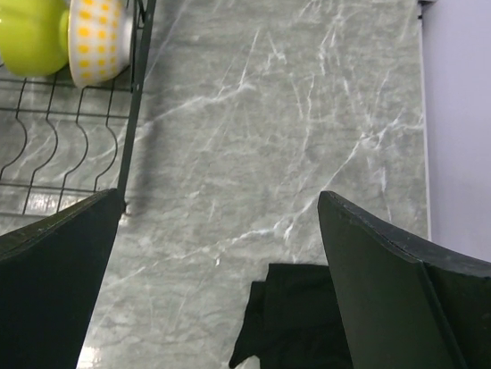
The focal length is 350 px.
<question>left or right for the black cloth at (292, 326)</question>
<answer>right</answer>
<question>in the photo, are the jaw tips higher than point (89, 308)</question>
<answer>yes</answer>
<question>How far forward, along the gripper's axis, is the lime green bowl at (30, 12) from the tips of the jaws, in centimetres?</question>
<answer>around 25.5 cm</answer>
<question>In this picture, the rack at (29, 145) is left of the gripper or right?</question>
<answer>left</answer>
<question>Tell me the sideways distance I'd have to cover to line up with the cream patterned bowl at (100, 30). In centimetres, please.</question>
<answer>left: 12.7 cm</answer>
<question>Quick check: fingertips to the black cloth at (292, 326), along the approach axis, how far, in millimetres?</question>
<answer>around 15 mm</answer>
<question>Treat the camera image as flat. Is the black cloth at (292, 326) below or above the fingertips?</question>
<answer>below</answer>
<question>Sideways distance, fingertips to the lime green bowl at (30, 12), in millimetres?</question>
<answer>left: 199 mm</answer>
